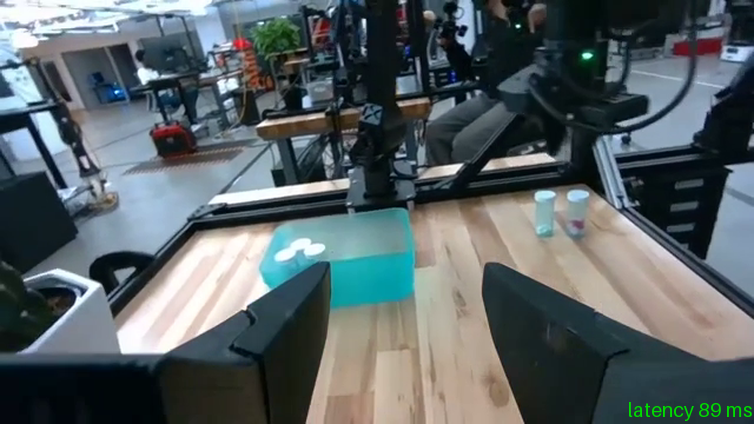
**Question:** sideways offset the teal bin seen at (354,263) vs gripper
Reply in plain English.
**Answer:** Estimate: 0.041 m to the left.

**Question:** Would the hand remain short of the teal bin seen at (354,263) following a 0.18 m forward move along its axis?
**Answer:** Yes.

